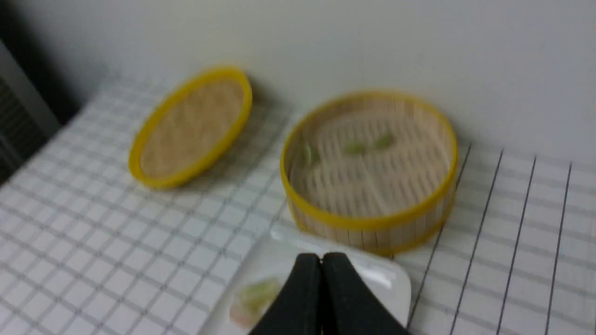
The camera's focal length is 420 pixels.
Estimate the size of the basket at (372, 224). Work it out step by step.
Physical size ~ 26.3 cm
Edges: (283, 145), (455, 190)
Apparent size = sqrt((455 - 283)**2 + (190 - 145)**2) = 178 px
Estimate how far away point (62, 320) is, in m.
0.602
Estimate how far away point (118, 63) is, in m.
1.049
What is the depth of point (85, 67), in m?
1.141
